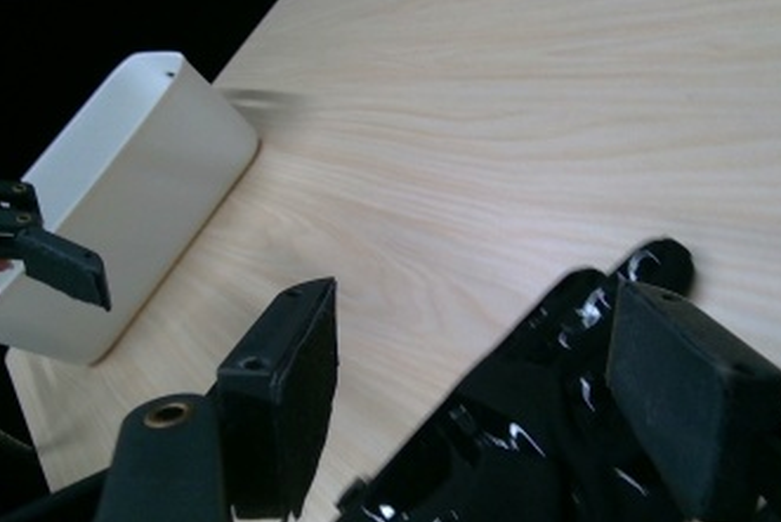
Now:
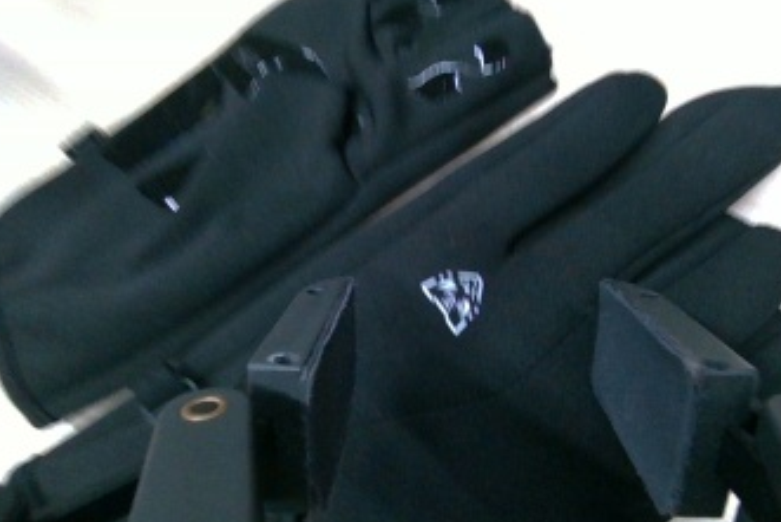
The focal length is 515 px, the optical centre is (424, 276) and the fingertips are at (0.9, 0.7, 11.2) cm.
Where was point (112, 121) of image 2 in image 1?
[371, 472]
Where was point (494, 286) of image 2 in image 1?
out of view
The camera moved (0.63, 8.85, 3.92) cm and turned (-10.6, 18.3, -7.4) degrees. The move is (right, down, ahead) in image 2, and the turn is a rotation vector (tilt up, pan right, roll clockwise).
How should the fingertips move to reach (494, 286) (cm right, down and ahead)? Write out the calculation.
Match in image 1: out of view, so can't triangulate
Depth ≈ 11.2 cm
Right of the camera = (x - centre x) × depth / focal length = (494 - 424) × 11.2 / 515 = 1.5 cm
Down from the camera = (y - centre y) × depth / focal length = (286 - 276) × 11.2 / 515 = 0.2 cm
Offset = (right, down, depth) - fingertips = (1.5, 0.2, 11.2) - (0.9, 0.7, 11.2) = (0.6, -0.5, 0.0) cm
Between the fingers? yes
